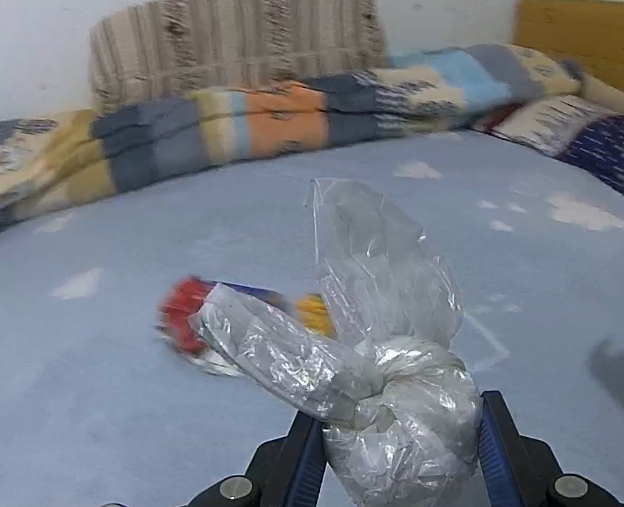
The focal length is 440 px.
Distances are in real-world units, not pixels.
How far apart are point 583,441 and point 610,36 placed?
1218 mm

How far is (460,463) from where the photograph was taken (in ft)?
0.318

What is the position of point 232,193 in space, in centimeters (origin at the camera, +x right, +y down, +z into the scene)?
(-14.0, -10.4, 74.8)

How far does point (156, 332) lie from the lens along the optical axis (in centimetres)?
41.1

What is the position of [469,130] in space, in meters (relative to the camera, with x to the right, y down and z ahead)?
(0.382, -0.316, 1.018)

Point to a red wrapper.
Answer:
(185, 314)

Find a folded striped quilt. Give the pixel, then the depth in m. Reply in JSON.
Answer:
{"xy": [235, 128], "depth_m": 0.868}

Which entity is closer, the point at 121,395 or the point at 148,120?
the point at 121,395

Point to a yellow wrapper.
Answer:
(313, 310)

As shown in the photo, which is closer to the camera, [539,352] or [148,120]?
[539,352]

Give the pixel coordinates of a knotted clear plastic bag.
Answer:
(399, 443)

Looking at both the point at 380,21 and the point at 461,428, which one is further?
the point at 380,21

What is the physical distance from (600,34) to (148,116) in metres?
1.221

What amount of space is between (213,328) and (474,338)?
0.295m

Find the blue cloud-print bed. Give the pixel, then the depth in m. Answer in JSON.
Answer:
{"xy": [49, 385], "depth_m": 0.352}

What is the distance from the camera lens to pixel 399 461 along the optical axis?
9.5 cm

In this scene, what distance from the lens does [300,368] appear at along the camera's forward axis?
0.103 m

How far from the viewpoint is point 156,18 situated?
0.940 metres

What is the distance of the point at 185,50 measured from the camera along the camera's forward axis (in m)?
0.976

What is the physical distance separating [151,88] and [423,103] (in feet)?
2.117

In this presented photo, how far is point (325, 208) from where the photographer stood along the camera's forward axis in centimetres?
15.4

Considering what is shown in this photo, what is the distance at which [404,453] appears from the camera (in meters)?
0.096
